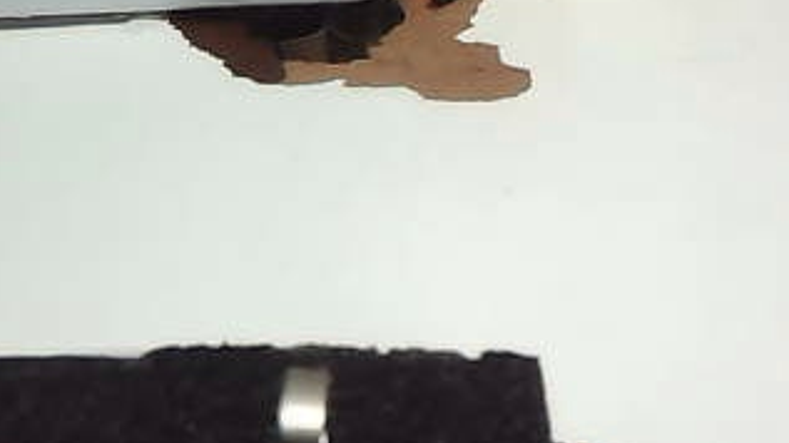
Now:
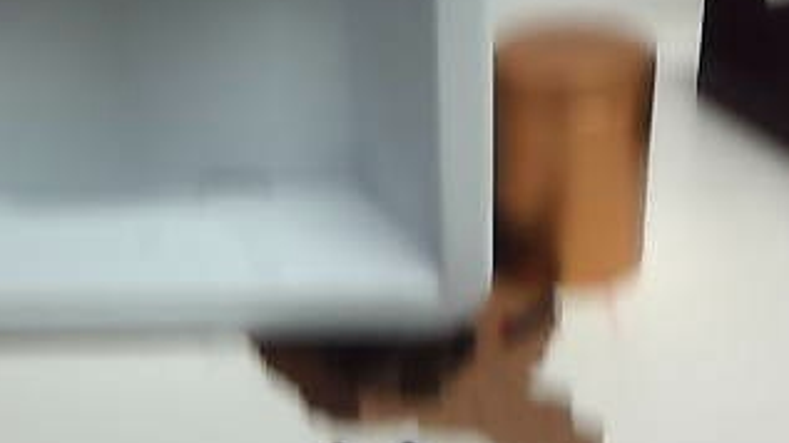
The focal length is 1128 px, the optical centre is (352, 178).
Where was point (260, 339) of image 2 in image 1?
[180, 22]
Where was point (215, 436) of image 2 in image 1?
[136, 102]
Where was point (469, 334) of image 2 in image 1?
[396, 8]
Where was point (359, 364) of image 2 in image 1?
[284, 42]
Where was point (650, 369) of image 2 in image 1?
[578, 27]
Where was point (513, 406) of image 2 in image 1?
[441, 63]
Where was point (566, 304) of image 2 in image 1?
out of view
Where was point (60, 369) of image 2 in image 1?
out of view
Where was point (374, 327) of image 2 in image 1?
out of view
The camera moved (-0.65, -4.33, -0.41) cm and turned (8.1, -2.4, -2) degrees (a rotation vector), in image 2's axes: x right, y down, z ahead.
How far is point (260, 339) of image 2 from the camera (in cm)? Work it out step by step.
Match in image 1: (180, 22)
Lens distortion: small
Without the rotation = (180, 22) rotated by (-8.1, 2.4, 2) degrees = (232, 178)
Parallax in y = 178 - 339 = -161 px
Pixels from centre = 178 - 178 = 0 px
Depth = (focal length · move down - pixels from centre · move ahead) / parallax = (1128 · (-4.33) - 0 · (-0.41)) / (-161) = (-4884.24 - 0) / (-161) = -4884.24 / (-161) = 30.3 cm
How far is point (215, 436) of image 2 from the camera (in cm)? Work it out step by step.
Match in image 1: (136, 102)
Lens distortion: small
Without the rotation = (136, 102) rotated by (-8.1, 2.4, 2) degrees = (185, 255)
Parallax in y = 255 - 436 = -181 px
Pixels from centre = 255 - 178 = 77 px
Depth = (focal length · move down - pixels from centre · move ahead) / parallax = (1128 · (-4.33) - 77 · (-0.41)) / (-181) = (-4884.24 - (-31.57)) / (-181) = -4852.67 / (-181) = 26.8 cm
